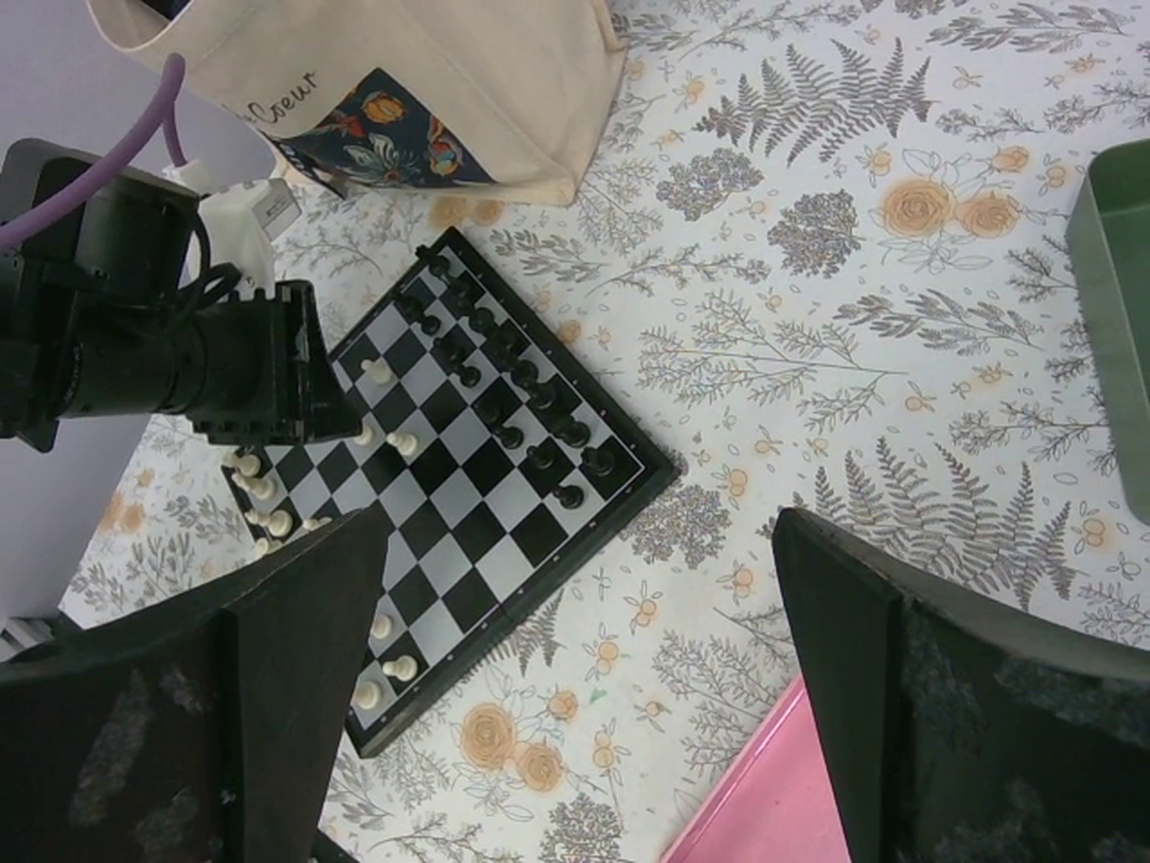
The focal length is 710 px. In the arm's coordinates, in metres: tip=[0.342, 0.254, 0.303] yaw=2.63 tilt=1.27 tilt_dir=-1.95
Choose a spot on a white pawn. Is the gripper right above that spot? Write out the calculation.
White pawn: pixel (405, 666)
Going straight down, the gripper lands at: (791, 641)
Offset right in the picture ≈ -0.246 m
Offset up in the picture ≈ -0.006 m
Picture right, in the arm's axes = (cos(yaw), sin(yaw)) = (cos(2.63), sin(2.63)) = (-0.872, 0.490)
Picture up, in the arm's axes = (-sin(yaw), cos(yaw)) = (-0.490, -0.872)
Move = offset right · picture right + offset up · picture up = -0.246 · (-0.872, 0.490) + (-0.006) · (-0.490, -0.872) = (0.217, -0.115) m
Goal = tip + move = (0.342, 0.254) + (0.217, -0.115) = (0.559, 0.139) m
Length of the move = √(0.217² + (-0.115)²) = 0.246 m
Lined up (within 0.02 m)? 0.246 ≥ 0.02, so no
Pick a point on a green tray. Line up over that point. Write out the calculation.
Green tray: pixel (1111, 328)
Going straight down, the gripper lands at: (791, 641)
Offset right in the picture ≈ 0.174 m
Offset up in the picture ≈ 0.135 m
Picture right, in the arm's axes = (cos(yaw), sin(yaw)) = (cos(2.63), sin(2.63)) = (-0.872, 0.490)
Picture up, in the arm's axes = (-sin(yaw), cos(yaw)) = (-0.490, -0.872)
Move = offset right · picture right + offset up · picture up = 0.174 · (-0.872, 0.490) + 0.135 · (-0.490, -0.872) = (-0.218, -0.032) m
Goal = tip + move = (0.342, 0.254) + (-0.218, -0.032) = (0.124, 0.222) m
Length of the move = √((-0.218)² + (-0.032)²) = 0.220 m
Lined up already (within 0.02 m)? 0.220 ≥ 0.02, so no
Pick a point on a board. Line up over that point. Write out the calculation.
Board: pixel (486, 543)
Going straight down, the gripper lands at: (791, 641)
Offset right in the picture ≈ -0.186 m
Offset up in the picture ≈ 0.070 m
Picture right, in the arm's axes = (cos(yaw), sin(yaw)) = (cos(2.63), sin(2.63)) = (-0.872, 0.490)
Picture up, in the arm's axes = (-sin(yaw), cos(yaw)) = (-0.490, -0.872)
Move = offset right · picture right + offset up · picture up = -0.186 · (-0.872, 0.490) + 0.070 · (-0.490, -0.872) = (0.128, -0.152) m
Goal = tip + move = (0.342, 0.254) + (0.128, -0.152) = (0.470, 0.102) m
Length of the move = √(0.128² + (-0.152)²) = 0.199 m
Lined up already (within 0.02 m)? 0.199 ≥ 0.02, so no
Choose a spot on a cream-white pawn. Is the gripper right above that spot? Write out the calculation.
Cream-white pawn: pixel (378, 369)
Going straight down, the gripper lands at: (791, 641)
Offset right in the picture ≈ -0.283 m
Offset up in the picture ≈ 0.214 m
Picture right, in the arm's axes = (cos(yaw), sin(yaw)) = (cos(2.63), sin(2.63)) = (-0.872, 0.490)
Picture up, in the arm's axes = (-sin(yaw), cos(yaw)) = (-0.490, -0.872)
Move = offset right · picture right + offset up · picture up = -0.283 · (-0.872, 0.490) + 0.214 · (-0.490, -0.872) = (0.142, -0.325) m
Goal = tip + move = (0.342, 0.254) + (0.142, -0.325) = (0.484, -0.071) m
Length of the move = √(0.142² + (-0.325)²) = 0.355 m
Lined up (within 0.02 m)? 0.355 ≥ 0.02, so no
